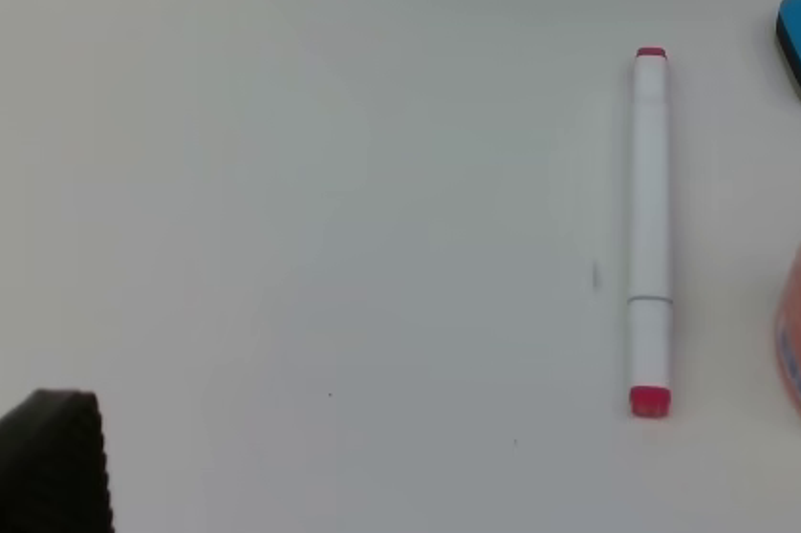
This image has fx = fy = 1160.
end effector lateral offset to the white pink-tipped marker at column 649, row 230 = 2.9 inches to the right.
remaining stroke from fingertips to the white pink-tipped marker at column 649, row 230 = 10.2 inches.
